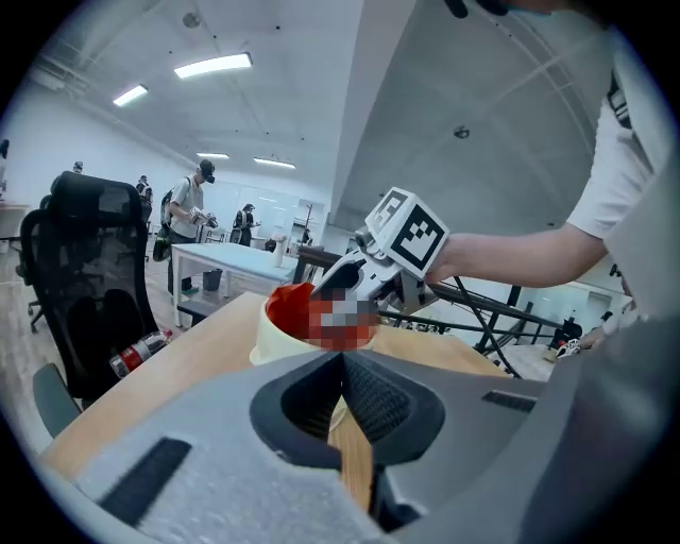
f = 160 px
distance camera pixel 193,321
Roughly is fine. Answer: 0.49 metres
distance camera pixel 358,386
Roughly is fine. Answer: 0.08 metres
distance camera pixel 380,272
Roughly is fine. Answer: 0.18 metres
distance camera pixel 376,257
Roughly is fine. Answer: 0.19 metres
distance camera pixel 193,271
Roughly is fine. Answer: 1.22 metres
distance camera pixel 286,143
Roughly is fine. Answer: 3.62 metres
